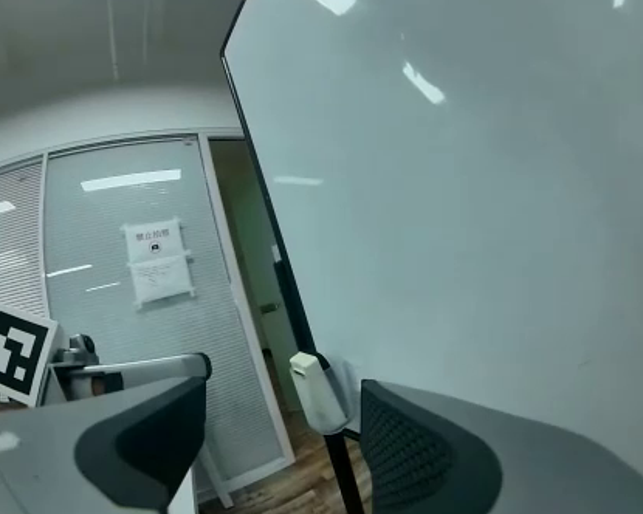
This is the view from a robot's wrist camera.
Checking: how far is point column 79, row 259 from my camera right now?
approximately 866 mm
How far does point column 434, row 163 lie from the point of view of this shot?
approximately 199 mm
Camera distance of point column 134, row 276?
approximately 1007 mm
Is point column 214, row 133 out past 3000 mm from the camera? (yes/no)
no
Distance of point column 250, row 127 from the lens?
approximately 419 mm
How far is point column 343, row 426 from where the picture was taken?
approximately 283 mm
Find the distance between point column 79, row 259 and point column 412, row 73.
approximately 1541 mm
